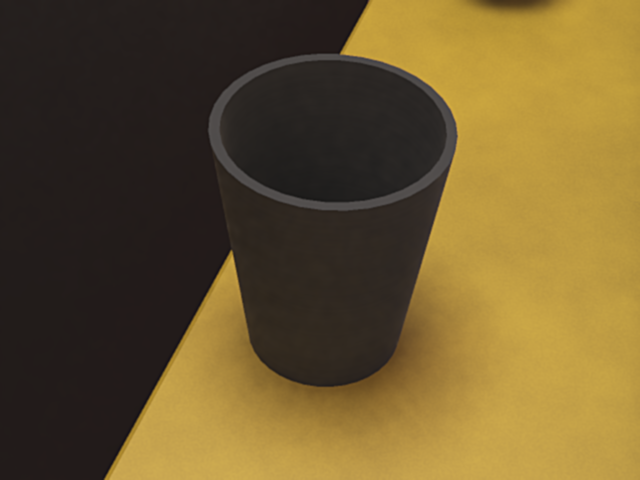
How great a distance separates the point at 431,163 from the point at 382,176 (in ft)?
0.093

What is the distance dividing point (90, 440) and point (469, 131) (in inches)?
34.48

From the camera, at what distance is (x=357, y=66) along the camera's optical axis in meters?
0.392

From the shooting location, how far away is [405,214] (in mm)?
354

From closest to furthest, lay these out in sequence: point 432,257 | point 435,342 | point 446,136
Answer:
point 446,136 < point 435,342 < point 432,257

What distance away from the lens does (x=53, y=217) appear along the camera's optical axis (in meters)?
1.084

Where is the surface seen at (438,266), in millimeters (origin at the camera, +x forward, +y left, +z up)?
(448, -40, -9)

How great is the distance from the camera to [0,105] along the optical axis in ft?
3.109

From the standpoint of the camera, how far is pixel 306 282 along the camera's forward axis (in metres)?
0.369

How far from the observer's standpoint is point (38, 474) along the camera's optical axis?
1.187m

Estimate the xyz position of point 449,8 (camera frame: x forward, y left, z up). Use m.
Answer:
(0.561, -0.055, 0.098)

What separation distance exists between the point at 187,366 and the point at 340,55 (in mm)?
107

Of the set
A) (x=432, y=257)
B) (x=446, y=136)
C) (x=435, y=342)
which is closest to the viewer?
(x=446, y=136)

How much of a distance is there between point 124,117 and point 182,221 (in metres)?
0.246

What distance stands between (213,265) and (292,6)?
332mm

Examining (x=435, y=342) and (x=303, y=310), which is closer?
(x=303, y=310)

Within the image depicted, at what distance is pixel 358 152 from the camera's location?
0.409m

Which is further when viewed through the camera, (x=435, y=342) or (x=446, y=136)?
(x=435, y=342)

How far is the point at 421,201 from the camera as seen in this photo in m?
0.355

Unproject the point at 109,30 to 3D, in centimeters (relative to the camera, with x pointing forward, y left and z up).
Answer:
(110.2, 17.4, 17.4)

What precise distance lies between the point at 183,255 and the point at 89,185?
12.20 inches

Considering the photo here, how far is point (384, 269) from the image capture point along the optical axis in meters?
0.369

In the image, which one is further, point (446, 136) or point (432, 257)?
point (432, 257)
